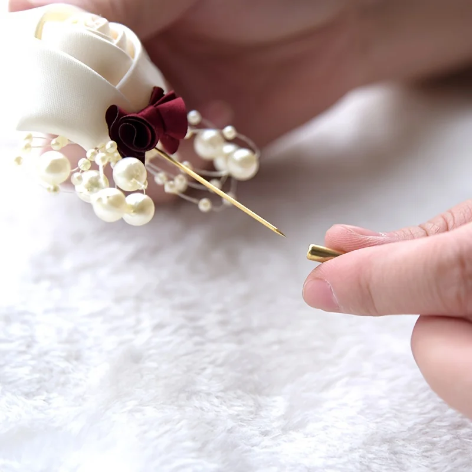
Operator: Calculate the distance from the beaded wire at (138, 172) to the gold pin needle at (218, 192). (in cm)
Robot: 2.6
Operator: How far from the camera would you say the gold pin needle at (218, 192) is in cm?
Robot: 24.9
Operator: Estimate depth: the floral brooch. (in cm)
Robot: 23.8
